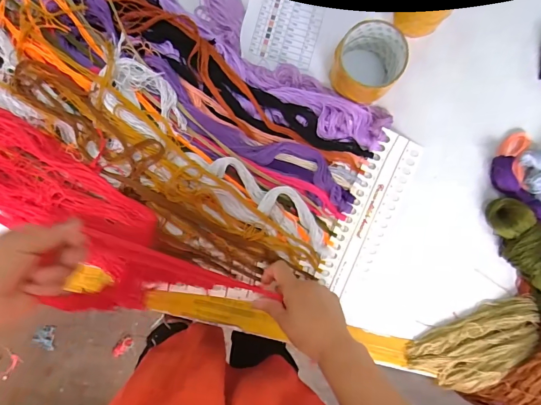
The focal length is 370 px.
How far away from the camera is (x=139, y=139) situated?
46.4 cm

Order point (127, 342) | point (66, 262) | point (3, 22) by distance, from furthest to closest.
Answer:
point (127, 342), point (3, 22), point (66, 262)

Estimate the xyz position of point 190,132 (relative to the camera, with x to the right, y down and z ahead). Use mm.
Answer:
(-102, -90, 475)

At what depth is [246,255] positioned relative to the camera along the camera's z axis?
1.677ft

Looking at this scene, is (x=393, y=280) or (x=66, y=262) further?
(x=393, y=280)

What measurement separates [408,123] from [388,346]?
1.036 ft

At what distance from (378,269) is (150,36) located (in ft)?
1.431

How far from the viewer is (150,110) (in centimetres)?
46.8

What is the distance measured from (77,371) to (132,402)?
841 millimetres

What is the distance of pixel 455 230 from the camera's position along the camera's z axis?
1.727ft

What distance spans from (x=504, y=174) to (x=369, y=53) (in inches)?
9.80

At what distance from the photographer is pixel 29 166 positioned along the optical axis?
47.8 centimetres

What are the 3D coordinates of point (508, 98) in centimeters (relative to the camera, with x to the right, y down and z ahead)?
(33.9, -14.9, 52.7)

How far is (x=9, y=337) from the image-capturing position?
3.826ft

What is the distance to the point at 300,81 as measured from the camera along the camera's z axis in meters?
0.509

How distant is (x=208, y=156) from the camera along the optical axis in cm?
48.1

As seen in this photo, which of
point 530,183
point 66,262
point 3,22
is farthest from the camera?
point 530,183

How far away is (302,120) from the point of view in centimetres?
49.2

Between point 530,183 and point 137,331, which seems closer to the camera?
point 530,183

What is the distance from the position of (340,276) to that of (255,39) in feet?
1.167

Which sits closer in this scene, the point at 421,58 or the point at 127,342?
the point at 421,58

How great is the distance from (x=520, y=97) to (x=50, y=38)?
63.5cm

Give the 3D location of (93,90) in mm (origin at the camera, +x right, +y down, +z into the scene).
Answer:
(-219, -139, 456)
